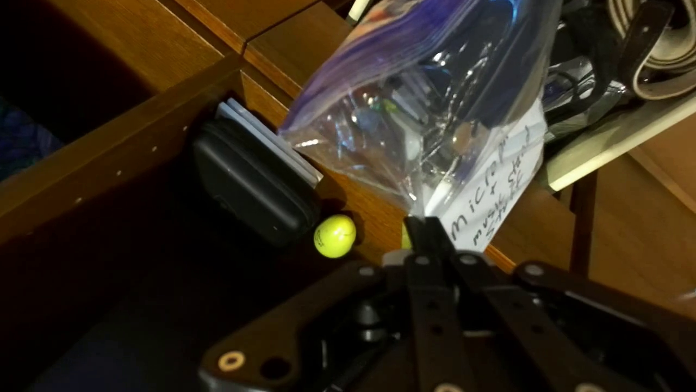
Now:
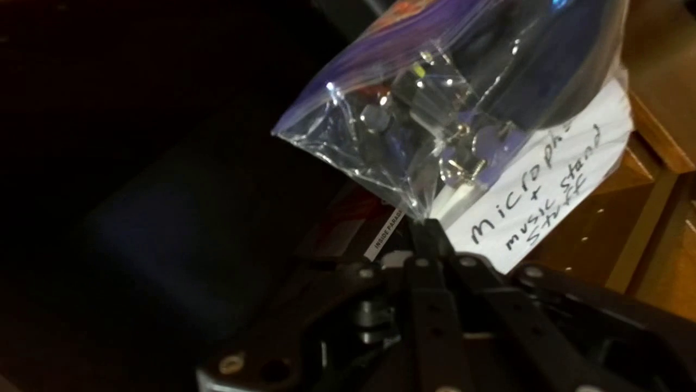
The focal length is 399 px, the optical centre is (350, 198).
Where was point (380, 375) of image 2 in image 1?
on the gripper
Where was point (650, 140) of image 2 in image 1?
hidden
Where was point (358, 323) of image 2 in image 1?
on the gripper
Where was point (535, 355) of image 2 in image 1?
on the gripper
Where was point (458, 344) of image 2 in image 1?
on the gripper
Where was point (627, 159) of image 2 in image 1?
hidden
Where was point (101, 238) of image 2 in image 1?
out of view
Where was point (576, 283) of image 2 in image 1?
on the gripper
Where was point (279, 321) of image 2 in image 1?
on the gripper
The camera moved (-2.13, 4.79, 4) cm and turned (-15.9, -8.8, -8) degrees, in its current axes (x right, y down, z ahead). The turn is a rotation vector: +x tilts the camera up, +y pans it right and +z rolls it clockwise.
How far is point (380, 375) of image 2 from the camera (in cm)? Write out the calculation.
Same point in image 1: it moves with the camera, so can't triangulate
Depth ≈ 8.4 cm
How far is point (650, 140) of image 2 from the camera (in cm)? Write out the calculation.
Same point in image 1: hidden, so can't triangulate
Depth ≈ 29.5 cm
